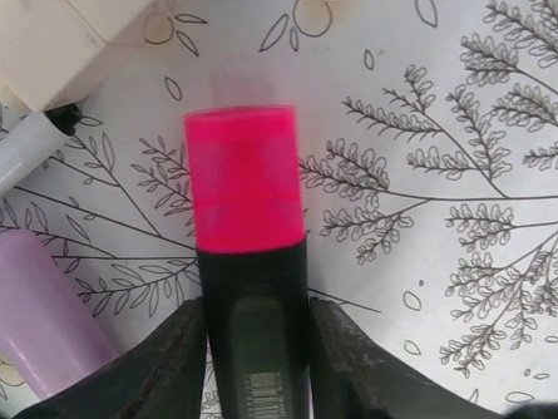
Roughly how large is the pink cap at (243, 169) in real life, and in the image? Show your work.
Real span ≈ 3.2 cm
Edge pixels: (239, 108), (250, 251)
Span in the image = sqrt((250 - 239)^2 + (251 - 108)^2) = 143 px
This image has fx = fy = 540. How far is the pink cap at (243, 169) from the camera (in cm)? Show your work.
Distance from the camera = focal length * real span / span in the image = 540 * 3.2 / 143 = 12.1 cm
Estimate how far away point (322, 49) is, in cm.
12.9
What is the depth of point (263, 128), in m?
0.116
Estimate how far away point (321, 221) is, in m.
0.144
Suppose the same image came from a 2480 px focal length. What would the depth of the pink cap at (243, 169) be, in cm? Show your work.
Distance from the camera = focal length * real span / span in the image = 2480 * 3.2 / 143 = 55.5 cm
